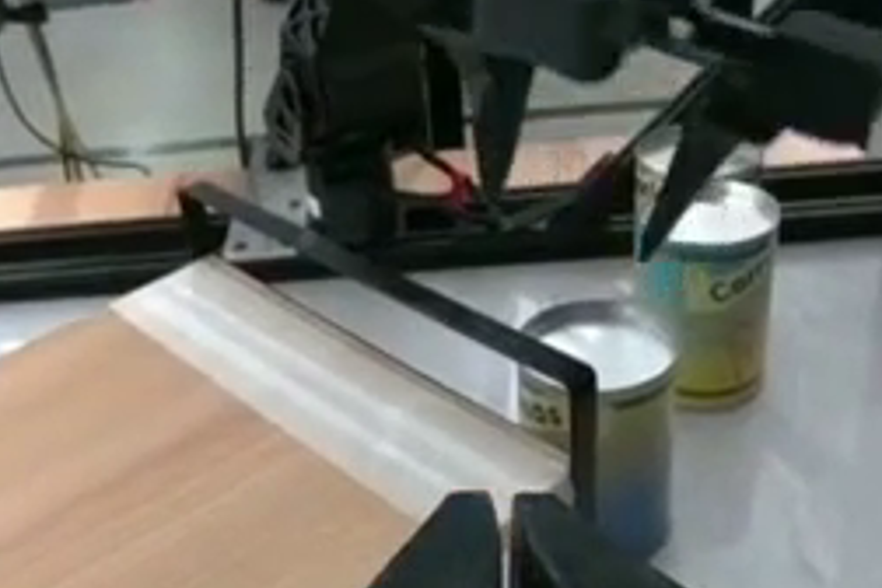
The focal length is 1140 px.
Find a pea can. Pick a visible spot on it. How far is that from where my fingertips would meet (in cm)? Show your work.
Where the fingertips would meet: pixel (503, 541), depth ≈ 11.0 cm
Pea can: pixel (712, 267), depth ≈ 53.2 cm
Forward = object depth − fingertip depth = 53.2 − 11.0 = 42.2 cm
Right of the fingertips ≈ 13.7 cm
Down from the fingertips ≈ -5.4 cm
Total distance = √(forward² + right² + down²) = √(42.2² + 13.7² + (-5.4)²) = 44.7 cm
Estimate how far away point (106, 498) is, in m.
0.34
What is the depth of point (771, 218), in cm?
54.1
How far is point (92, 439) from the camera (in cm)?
36.3
